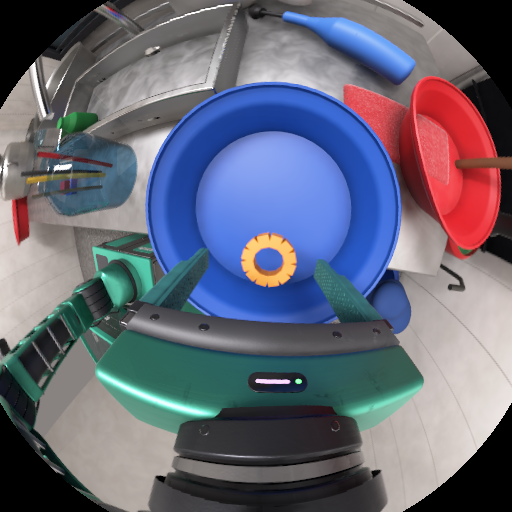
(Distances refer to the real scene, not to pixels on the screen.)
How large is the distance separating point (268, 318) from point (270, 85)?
1.225 feet

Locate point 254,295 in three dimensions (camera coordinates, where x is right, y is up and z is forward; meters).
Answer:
(-0.003, -0.078, 0.344)

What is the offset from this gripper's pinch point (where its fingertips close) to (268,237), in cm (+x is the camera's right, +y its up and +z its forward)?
(0.7, 3.1, 0.6)

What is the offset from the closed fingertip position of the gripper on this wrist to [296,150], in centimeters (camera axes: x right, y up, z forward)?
(6.6, 20.0, 7.0)

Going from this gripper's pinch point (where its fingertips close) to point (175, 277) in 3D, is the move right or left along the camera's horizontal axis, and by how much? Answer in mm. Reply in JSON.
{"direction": "left", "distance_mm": 70}

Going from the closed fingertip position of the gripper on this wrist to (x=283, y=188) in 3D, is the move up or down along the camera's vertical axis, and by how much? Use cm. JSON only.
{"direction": "up", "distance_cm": 13.1}

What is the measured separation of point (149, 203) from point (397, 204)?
383mm

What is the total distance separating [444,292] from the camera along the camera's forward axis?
2.083 ft

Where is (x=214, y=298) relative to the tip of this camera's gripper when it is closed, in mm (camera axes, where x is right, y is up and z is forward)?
(-83, -69, 102)

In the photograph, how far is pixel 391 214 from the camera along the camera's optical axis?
8.09 inches

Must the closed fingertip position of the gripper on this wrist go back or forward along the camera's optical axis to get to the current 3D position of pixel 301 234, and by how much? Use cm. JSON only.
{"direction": "forward", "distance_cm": 11.9}

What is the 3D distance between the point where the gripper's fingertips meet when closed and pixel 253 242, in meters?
0.030

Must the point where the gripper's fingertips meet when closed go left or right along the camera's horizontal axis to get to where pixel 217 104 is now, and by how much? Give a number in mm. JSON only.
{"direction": "left", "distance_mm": 65}

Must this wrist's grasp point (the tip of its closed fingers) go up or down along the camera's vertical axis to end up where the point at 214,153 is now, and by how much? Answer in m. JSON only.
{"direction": "up", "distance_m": 0.203}

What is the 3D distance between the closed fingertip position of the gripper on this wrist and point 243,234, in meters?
0.149

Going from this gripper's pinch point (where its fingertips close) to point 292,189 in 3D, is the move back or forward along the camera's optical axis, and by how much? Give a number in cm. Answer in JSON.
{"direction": "forward", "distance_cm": 9.5}

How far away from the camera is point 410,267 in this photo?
1.021 feet

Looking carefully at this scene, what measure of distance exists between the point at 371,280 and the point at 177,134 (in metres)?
0.381

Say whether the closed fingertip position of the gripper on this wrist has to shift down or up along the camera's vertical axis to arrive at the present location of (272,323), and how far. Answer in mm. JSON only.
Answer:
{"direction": "down", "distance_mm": 22}

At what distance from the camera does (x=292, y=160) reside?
286 millimetres
